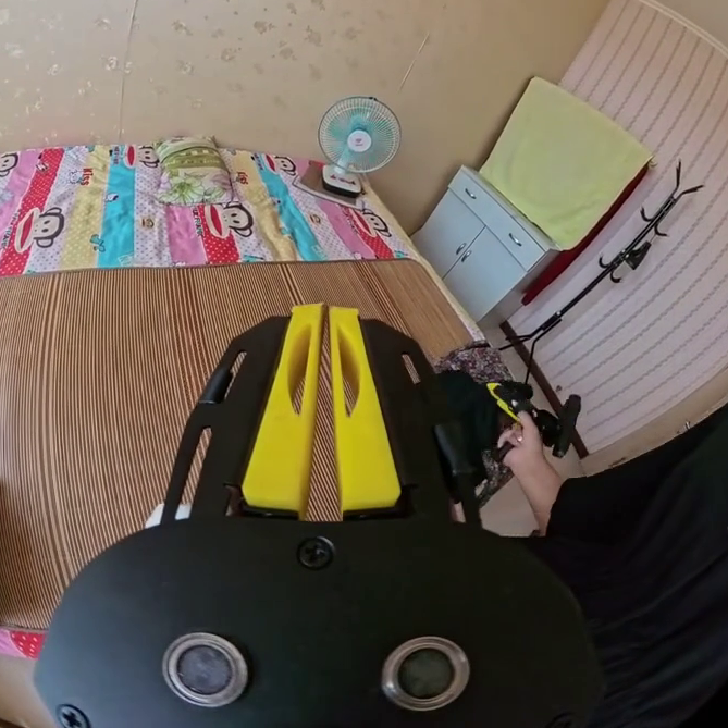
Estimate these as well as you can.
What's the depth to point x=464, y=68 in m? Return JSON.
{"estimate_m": 1.291}
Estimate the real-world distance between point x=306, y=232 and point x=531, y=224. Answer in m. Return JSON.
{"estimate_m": 1.709}
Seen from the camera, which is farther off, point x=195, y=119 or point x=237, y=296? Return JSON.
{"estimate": "point x=195, y=119"}
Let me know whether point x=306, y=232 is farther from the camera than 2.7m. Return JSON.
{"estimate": false}
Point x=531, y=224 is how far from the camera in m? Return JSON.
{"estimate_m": 1.908}
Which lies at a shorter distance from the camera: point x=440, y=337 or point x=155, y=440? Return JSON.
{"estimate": "point x=155, y=440"}
